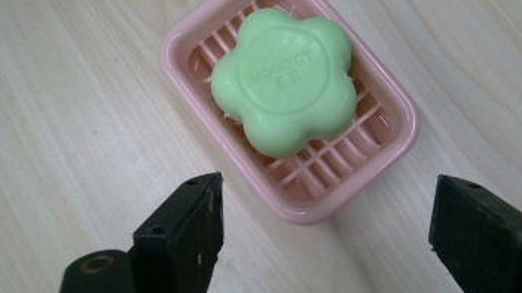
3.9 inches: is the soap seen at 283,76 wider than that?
no
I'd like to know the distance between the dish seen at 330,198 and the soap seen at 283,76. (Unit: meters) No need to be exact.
around 0.06 meters
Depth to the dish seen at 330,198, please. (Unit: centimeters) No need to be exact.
around 15 centimeters
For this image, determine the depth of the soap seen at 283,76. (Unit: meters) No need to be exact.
around 0.13 meters
